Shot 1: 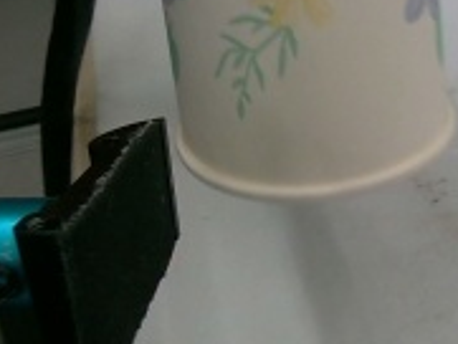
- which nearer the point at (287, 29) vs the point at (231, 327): the point at (287, 29)
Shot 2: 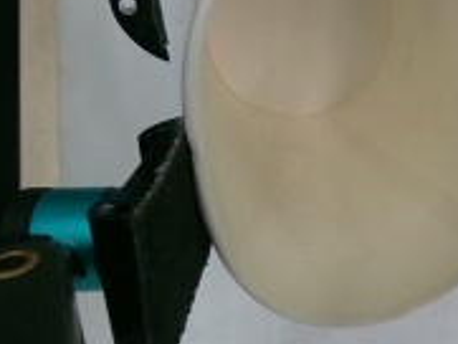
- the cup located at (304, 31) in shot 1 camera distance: 101 mm
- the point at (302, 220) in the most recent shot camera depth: 115 mm
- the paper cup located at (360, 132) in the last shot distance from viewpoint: 147 mm
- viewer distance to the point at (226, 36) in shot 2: 144 mm
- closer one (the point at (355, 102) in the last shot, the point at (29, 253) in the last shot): the point at (29, 253) in the last shot
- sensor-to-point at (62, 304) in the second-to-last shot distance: 77 mm
